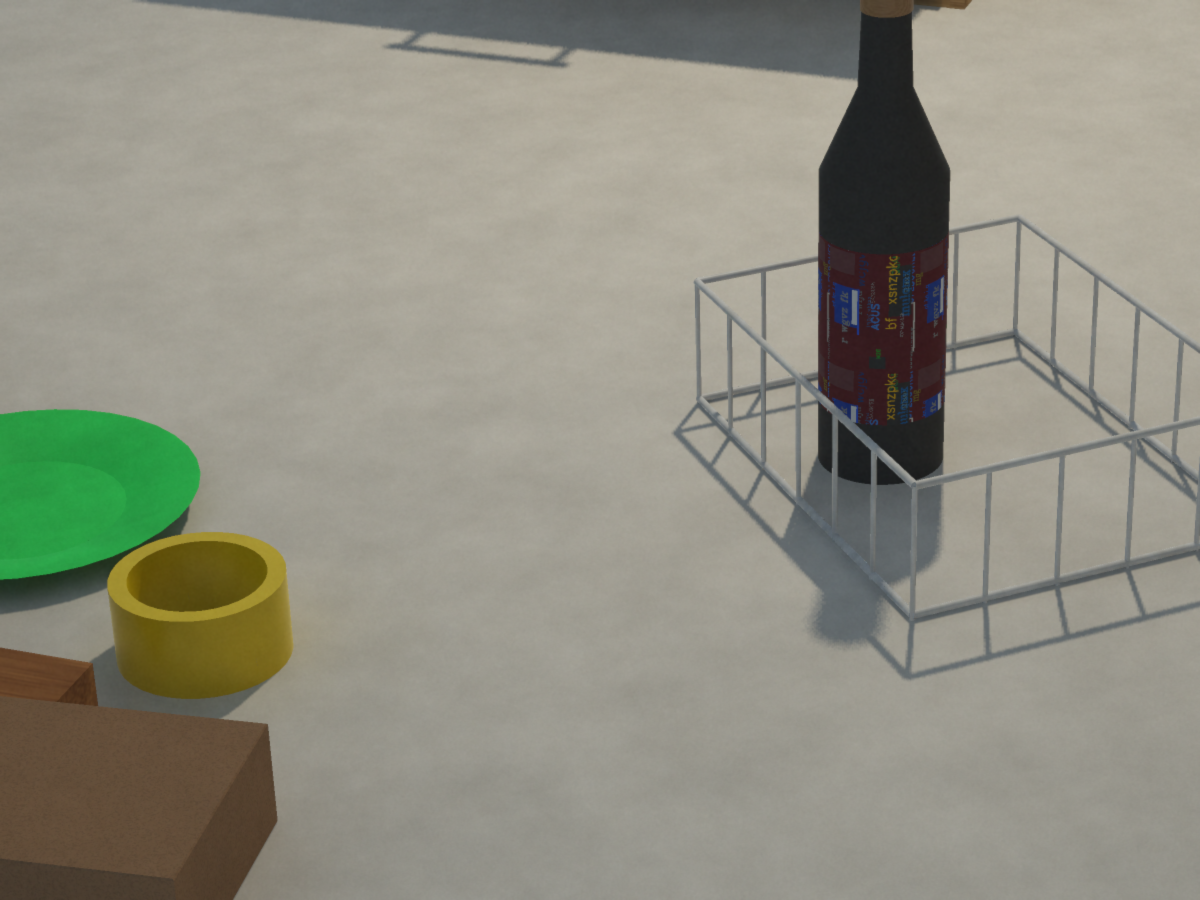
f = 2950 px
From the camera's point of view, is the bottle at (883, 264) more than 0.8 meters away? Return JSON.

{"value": true}

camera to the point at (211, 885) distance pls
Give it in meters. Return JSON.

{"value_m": 1.38}

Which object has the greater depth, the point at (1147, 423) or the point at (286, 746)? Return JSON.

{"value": "point at (1147, 423)"}

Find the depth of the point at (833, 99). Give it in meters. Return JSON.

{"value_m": 2.32}

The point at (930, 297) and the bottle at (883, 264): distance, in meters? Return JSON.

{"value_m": 0.04}

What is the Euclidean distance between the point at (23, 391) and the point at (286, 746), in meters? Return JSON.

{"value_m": 0.47}

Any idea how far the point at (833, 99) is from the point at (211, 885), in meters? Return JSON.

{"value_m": 1.12}

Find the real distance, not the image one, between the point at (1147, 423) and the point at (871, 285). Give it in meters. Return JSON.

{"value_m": 0.23}

